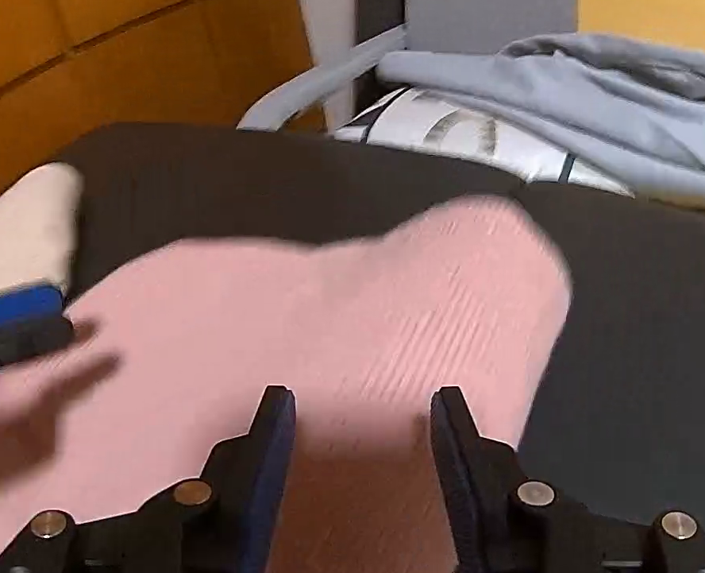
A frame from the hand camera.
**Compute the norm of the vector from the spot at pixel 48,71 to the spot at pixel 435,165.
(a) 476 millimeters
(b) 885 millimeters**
(b) 885 millimeters

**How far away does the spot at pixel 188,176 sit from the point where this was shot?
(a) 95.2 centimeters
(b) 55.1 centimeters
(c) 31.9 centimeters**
(b) 55.1 centimeters

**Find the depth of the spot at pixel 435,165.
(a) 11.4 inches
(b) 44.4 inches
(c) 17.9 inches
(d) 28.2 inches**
(c) 17.9 inches

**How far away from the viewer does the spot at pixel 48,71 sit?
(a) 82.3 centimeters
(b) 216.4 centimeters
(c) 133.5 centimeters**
(a) 82.3 centimeters

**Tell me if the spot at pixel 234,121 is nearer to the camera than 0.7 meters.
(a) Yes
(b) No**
(b) No

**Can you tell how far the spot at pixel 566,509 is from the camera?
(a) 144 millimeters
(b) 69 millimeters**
(b) 69 millimeters

